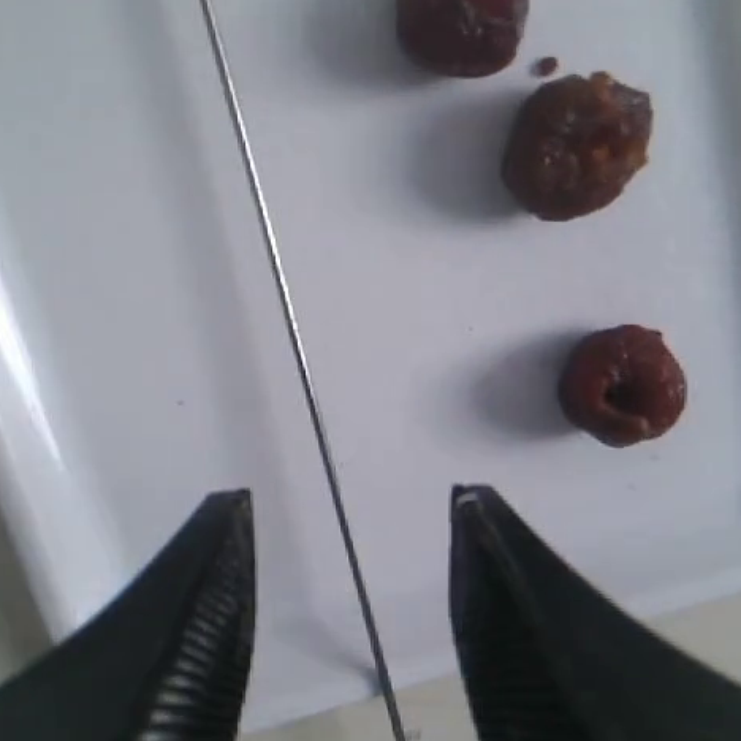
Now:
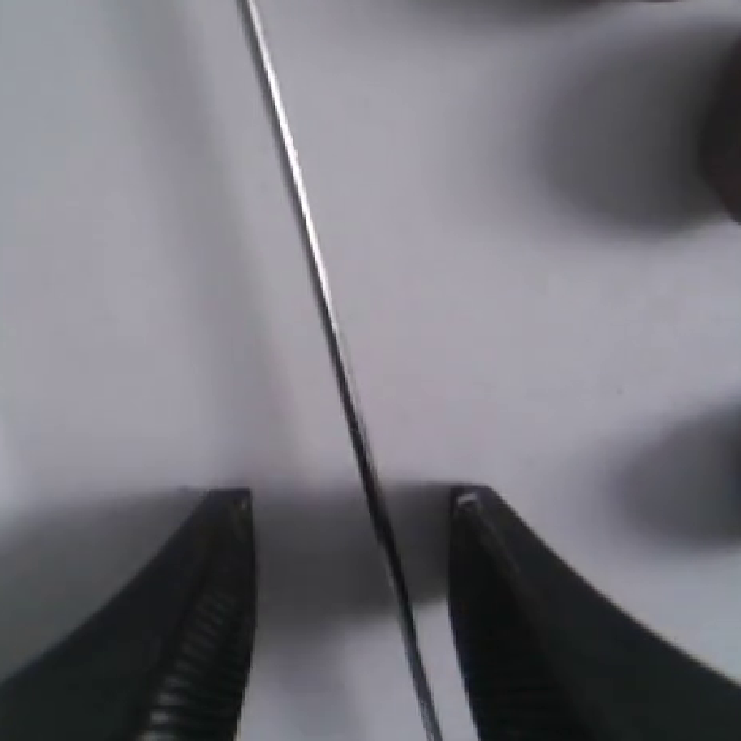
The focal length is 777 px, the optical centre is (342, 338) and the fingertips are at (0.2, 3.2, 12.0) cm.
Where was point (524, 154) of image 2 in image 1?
[399, 175]
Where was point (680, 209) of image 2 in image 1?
[495, 207]
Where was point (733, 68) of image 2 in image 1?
[521, 117]
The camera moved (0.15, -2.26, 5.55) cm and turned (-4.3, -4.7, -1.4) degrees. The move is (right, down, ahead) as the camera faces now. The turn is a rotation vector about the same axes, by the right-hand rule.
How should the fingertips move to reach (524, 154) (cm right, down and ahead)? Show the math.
Match in image 1: (399, 175)
Lens distortion: small
With the camera's turn undone = (399, 175) rotated by (4.3, 4.7, 1.4) degrees = (470, 113)
Parallax in x = 470 - 524 = -54 px
Pixels from centre = 470 - 342 = 128 px
Depth = (focal length * move right - pixels from centre * move ahead) / parallax = (777 * 0.15 - 128 * 5.55) / (-54) = (116.55 - 710.4) / (-54) = -593.85 / (-54) = 11.0 cm
Right of the camera = (x - centre x) * depth / focal length = (524 - 342) * 11.0 / 777 = 2.6 cm
Down from the camera = (y - centre y) * depth / focal length = (154 - 338) * 11.0 / 777 = -2.6 cm
Offset = (right, down, depth) - fingertips = (2.6, -2.6, 11.0) - (0.2, 3.2, 12.0) = (2.4, -5.8, -1.0) cm
Between the fingers? no
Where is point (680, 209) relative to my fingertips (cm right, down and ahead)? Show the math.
Match in image 1: (495, 207)
Lens distortion: small
With the camera's turn undone = (495, 207) rotated by (4.3, 4.7, 1.4) degrees = (569, 148)
Parallax in x = 569 - 680 = -111 px
Pixels from centre = 569 - 342 = 227 px
Depth = (focal length * move right - pixels from centre * move ahead) / parallax = (777 * 0.15 - 227 * 5.55) / (-111) = (116.55 - 1259.85) / (-111) = -1143.3 / (-111) = 10.3 cm
Right of the camera = (x - centre x) * depth / focal length = (680 - 342) * 10.3 / 777 = 4.5 cm
Down from the camera = (y - centre y) * depth / focal length = (209 - 338) * 10.3 / 777 = -1.7 cm
Offset = (right, down, depth) - fingertips = (4.5, -1.7, 10.3) - (0.2, 3.2, 12.0) = (4.3, -4.9, -1.7) cm
Between the fingers? no
